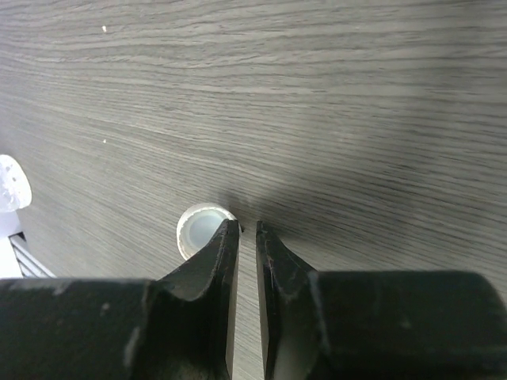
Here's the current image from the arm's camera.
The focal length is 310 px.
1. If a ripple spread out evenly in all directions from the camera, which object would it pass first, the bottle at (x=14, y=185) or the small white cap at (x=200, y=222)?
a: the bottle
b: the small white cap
b
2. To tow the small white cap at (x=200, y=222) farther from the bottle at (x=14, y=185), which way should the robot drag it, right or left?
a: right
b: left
a
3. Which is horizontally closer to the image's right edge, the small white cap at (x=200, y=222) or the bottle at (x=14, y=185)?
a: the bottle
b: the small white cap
b
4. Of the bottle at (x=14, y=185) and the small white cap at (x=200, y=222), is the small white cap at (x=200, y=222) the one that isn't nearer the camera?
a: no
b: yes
a
